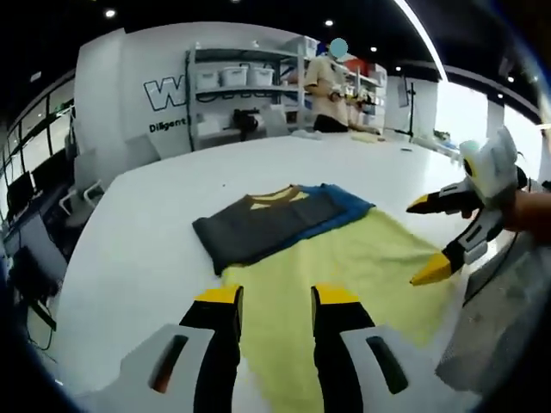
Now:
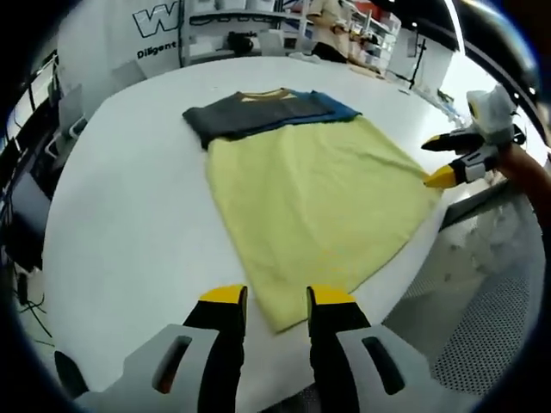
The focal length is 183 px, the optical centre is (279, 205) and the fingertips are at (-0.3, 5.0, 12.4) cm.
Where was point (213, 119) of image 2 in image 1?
[224, 238]
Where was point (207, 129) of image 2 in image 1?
[220, 253]
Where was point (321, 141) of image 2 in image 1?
[337, 254]
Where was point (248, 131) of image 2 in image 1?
[261, 254]
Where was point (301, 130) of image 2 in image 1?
[316, 243]
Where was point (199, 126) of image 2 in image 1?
[211, 246]
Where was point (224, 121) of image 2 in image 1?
[236, 242]
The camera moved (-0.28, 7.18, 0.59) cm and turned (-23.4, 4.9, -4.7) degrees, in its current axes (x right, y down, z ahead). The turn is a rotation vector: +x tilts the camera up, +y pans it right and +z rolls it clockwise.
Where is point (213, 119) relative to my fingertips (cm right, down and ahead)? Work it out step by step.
In image 1: (224, 238)
Lens distortion: too large to triangulate
Estimated depth ≈ 26.9 cm
Right of the camera ≈ -11.3 cm
Down from the camera ≈ -14.6 cm
From the fingertips = (right, down, depth) − fingertips = (-11.3, -14.6, 26.9) − (-0.3, 5.0, 12.4) = (-11.0, -19.6, 14.5) cm
If I closed now, would that point be between the fingertips? no
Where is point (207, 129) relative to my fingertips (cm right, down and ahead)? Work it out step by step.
In image 1: (220, 253)
Lens distortion: too large to triangulate
Estimated depth ≈ 23.9 cm
Right of the camera ≈ -10.6 cm
Down from the camera ≈ -11.3 cm
From the fingertips = (right, down, depth) − fingertips = (-10.6, -11.3, 23.9) − (-0.3, 5.0, 12.4) = (-10.3, -16.3, 11.5) cm
If I closed now, would that point be between the fingertips? no
